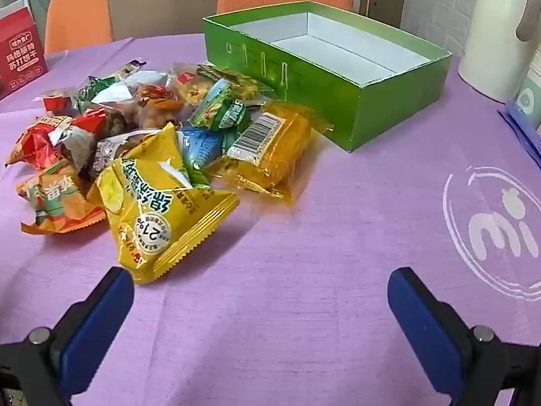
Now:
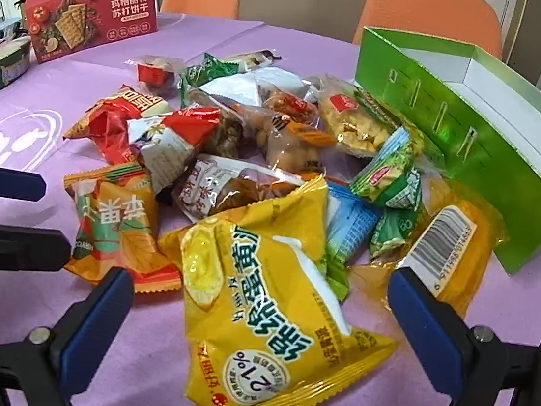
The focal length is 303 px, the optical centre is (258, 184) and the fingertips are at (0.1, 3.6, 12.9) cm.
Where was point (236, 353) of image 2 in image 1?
[136, 220]
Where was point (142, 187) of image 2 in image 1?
[69, 171]
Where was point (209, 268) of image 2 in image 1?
[114, 188]
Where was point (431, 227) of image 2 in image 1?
[249, 128]
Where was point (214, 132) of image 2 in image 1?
[104, 123]
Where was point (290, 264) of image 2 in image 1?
[156, 167]
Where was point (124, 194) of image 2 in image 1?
[58, 177]
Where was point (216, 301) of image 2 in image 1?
[123, 205]
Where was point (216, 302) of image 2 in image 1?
[123, 205]
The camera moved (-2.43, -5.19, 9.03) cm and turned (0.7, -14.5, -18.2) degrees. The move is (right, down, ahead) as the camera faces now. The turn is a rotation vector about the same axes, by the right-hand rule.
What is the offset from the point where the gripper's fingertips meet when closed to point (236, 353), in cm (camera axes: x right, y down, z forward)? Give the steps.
Same point in image 1: (136, 220)
Lens distortion: too large to triangulate
Depth ≈ 9.4 cm
Right of the camera ≈ -0.8 cm
Down from the camera ≈ 6.0 cm
From the fingertips = (right, down, depth) - fingertips = (-0.8, 6.0, 9.4) - (0.1, 3.6, 12.9) = (-0.9, 2.4, -3.5) cm
Would the fingertips close on that exact spot? maybe
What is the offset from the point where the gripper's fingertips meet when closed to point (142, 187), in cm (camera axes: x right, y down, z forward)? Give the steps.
Same point in image 1: (69, 171)
Lens distortion: too large to triangulate
Depth ≈ 17.3 cm
Right of the camera ≈ -6.9 cm
Down from the camera ≈ 0.2 cm
From the fingertips = (right, down, depth) - fingertips = (-6.9, 0.2, 17.3) - (0.1, 3.6, 12.9) = (-7.0, -3.4, 4.4) cm
Would the fingertips close on that exact spot? no
